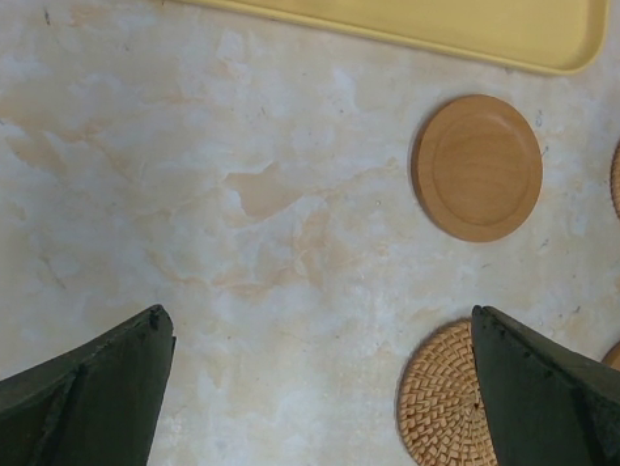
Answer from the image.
If the image were cropped to keep only x < width / 2, would the part of the yellow tray at (523, 4) be cut out?
A. yes
B. no
A.
If this image were projected onto a see-through screen, is the yellow tray at (523, 4) on the left or right for viewers on the projector's side?
A. left
B. right
B.
